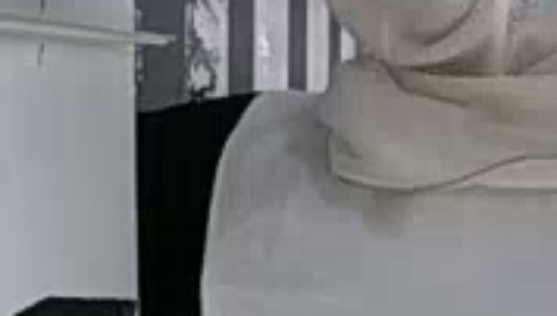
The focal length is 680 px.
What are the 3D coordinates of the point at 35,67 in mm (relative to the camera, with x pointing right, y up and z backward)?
(-180, 69, -540)

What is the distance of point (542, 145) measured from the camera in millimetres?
639

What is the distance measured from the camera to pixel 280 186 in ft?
2.300

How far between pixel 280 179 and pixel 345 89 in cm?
11.5

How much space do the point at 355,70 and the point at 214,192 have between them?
194 millimetres

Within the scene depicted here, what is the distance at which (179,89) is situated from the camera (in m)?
2.488

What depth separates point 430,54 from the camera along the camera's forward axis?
0.669 meters

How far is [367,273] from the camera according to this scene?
26.18 inches

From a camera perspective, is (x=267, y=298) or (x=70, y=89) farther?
(x=267, y=298)

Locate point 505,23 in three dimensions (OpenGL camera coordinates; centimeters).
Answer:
(23.6, 14.0, -67.7)

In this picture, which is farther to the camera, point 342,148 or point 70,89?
point 342,148

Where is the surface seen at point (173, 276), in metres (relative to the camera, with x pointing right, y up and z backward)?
(-0.110, -0.128, -0.765)

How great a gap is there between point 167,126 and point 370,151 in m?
0.281

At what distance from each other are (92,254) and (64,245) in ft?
0.140

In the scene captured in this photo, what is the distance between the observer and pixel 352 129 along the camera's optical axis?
0.650 m

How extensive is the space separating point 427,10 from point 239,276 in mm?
324

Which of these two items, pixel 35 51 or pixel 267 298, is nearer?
pixel 35 51

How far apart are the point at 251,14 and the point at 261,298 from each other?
2618 millimetres

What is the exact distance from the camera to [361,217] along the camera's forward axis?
26.28 inches

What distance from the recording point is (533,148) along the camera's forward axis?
0.637 meters

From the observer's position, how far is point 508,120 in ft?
2.137
